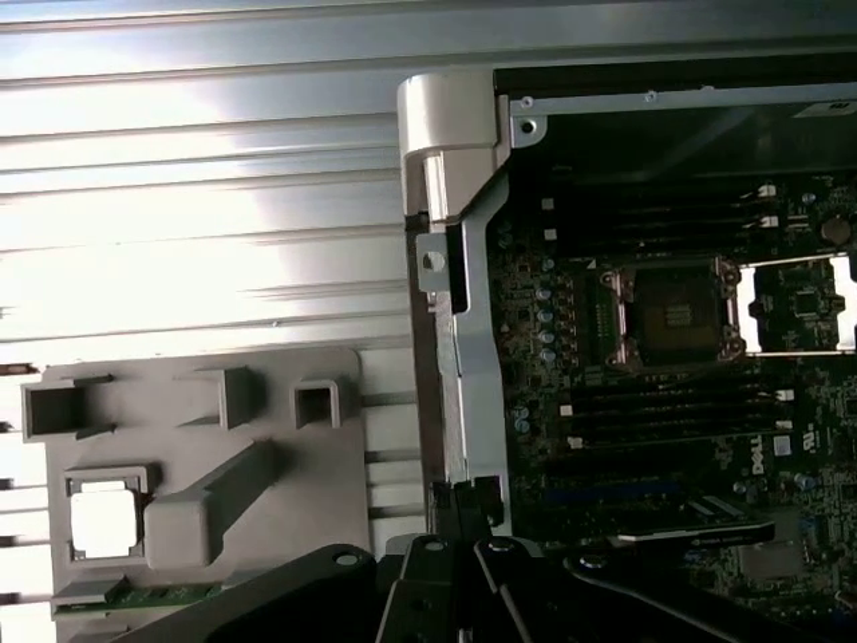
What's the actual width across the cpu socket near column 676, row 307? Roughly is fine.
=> My estimate is 8 cm.
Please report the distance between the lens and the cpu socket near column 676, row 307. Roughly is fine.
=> The depth is 36 cm.
